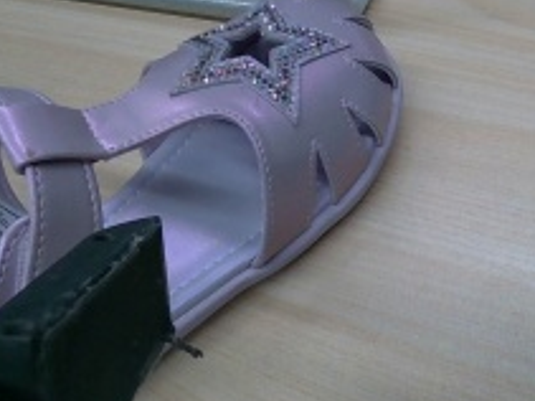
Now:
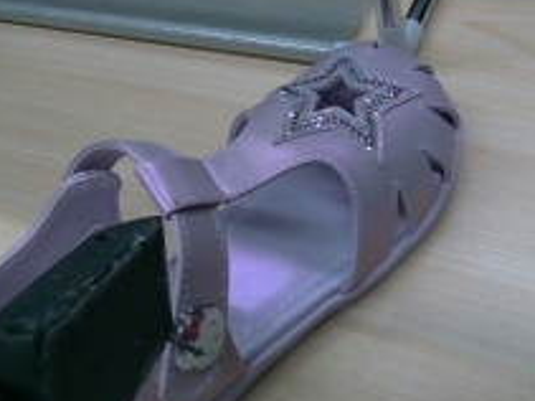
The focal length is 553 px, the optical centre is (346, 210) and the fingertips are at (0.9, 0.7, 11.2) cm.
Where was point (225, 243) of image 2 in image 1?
[99, 204]
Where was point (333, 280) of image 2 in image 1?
[245, 253]
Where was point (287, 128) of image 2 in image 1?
[188, 78]
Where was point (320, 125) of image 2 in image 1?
[226, 76]
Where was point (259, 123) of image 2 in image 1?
[161, 73]
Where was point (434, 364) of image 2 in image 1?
[355, 349]
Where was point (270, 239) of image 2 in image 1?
[180, 208]
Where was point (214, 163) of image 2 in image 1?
[96, 115]
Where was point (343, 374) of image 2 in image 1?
[252, 359]
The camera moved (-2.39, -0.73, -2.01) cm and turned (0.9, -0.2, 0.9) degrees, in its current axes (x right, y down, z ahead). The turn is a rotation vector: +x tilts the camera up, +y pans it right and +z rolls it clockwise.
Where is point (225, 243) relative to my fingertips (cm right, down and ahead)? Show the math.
Match in image 1: (99, 204)
Lens distortion: small
Corrected for the turn = (99, 204) rotated by (-0.9, 0.2, -0.9) degrees = (101, 217)
Parallax in x = 101 - 225 = -124 px
Pixels from centre = 101 - 346 = -245 px
Depth = (focal length × move right - pixels from centre × move ahead) / parallax = (553 × (-2.39) - (-245) × (-2.01)) / (-124) = (-1321.67 - 492.45) / (-124) = -1814.12 / (-124) = 14.6 cm
Right of the camera = (x - centre x) × depth / focal length = (225 - 346) × 14.6 / 553 = -3.2 cm
Down from the camera = (y - centre y) × depth / focal length = (243 - 210) × 14.6 / 553 = 0.9 cm
Offset = (right, down, depth) - fingertips = (-3.2, 0.9, 14.6) - (0.9, 0.7, 11.2) = (-4.1, 0.2, 3.4) cm
Between the fingers? no
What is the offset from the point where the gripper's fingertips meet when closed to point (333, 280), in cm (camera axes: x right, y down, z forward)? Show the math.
Match in image 1: (245, 253)
Lens distortion: small
Corrected for the turn = (245, 253) rotated by (-0.9, 0.2, -0.9) degrees = (248, 263)
Parallax in x = 248 - 333 = -85 px
Pixels from centre = 248 - 346 = -98 px
Depth = (focal length × move right - pixels from centre × move ahead) / parallax = (553 × (-2.39) - (-98) × (-2.01)) / (-85) = (-1321.67 - 196.98) / (-85) = -1518.65 / (-85) = 17.9 cm
Right of the camera = (x - centre x) × depth / focal length = (333 - 346) × 17.9 / 553 = -0.4 cm
Down from the camera = (y - centre y) × depth / focal length = (280 - 210) × 17.9 / 553 = 2.3 cm
Offset = (right, down, depth) - fingertips = (-0.4, 2.3, 17.9) - (0.9, 0.7, 11.2) = (-1.3, 1.6, 6.7) cm
Between the fingers? no
